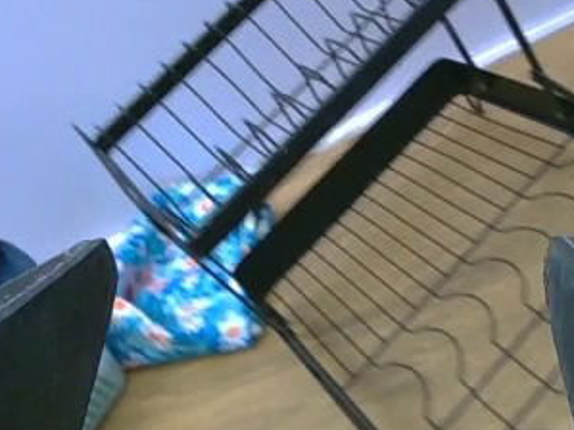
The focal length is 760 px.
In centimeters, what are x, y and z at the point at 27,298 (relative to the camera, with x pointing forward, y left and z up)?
(11.9, 3.9, -1.2)

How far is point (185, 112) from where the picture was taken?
2.774 ft

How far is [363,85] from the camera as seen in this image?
15.87 inches

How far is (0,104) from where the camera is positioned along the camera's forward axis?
0.85m

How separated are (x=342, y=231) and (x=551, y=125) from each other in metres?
0.22

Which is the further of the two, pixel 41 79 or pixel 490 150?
pixel 41 79

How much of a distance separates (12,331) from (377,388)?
0.51 metres

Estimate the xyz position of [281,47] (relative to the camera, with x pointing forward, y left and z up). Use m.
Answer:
(0.778, 0.005, 0.175)

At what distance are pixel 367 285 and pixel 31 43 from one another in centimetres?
42.5

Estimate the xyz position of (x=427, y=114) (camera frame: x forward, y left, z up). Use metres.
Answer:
(0.689, -0.131, 0.094)

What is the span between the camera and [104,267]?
153mm

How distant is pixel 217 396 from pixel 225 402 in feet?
0.05

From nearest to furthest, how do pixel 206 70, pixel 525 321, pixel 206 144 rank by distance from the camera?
pixel 525 321 < pixel 206 70 < pixel 206 144

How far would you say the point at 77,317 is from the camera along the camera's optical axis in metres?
0.14

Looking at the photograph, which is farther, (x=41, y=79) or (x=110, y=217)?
(x=110, y=217)

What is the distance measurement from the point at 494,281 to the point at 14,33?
534mm

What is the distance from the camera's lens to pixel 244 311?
70.7cm

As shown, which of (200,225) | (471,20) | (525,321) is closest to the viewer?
(200,225)

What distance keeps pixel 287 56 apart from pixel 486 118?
21.6cm

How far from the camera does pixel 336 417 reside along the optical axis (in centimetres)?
60.0

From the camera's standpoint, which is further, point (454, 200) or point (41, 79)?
point (41, 79)

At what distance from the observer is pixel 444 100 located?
2.284 feet

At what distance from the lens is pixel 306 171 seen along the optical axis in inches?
32.51
